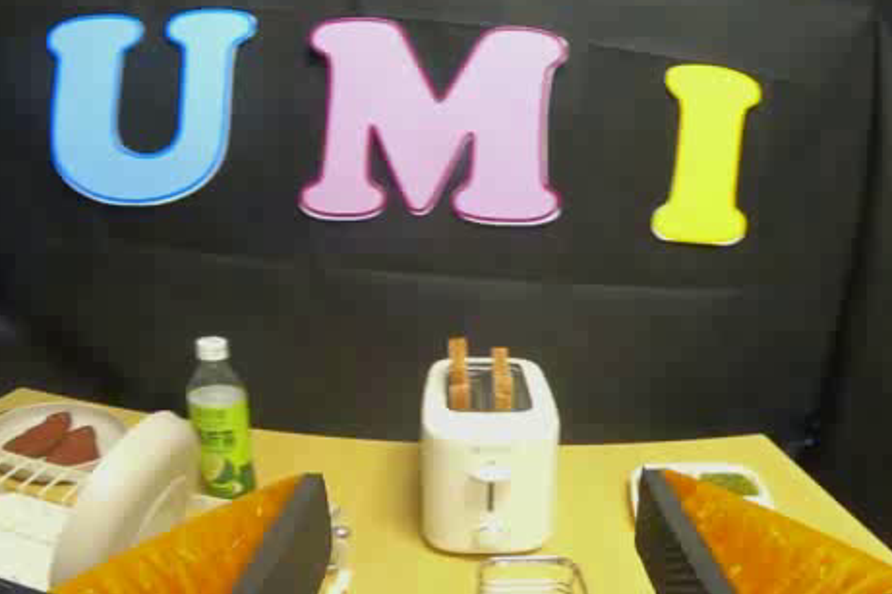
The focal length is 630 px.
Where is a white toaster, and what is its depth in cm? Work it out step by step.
Pixel: (484, 445)
Opposite edges: (420, 456), (556, 456)
Span in pixels = 556 − 420 = 136 px
Physical span ≈ 11.5 cm
Depth = focal length × physical span / span in pixels = 630 × 11.5 / 136 = 53.3 cm
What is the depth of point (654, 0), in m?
0.86
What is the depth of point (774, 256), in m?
0.93
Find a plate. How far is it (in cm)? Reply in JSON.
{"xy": [20, 416], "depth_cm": 60.4}
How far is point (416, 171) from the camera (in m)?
0.82
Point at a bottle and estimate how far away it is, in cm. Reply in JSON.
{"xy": [217, 397], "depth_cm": 54.4}
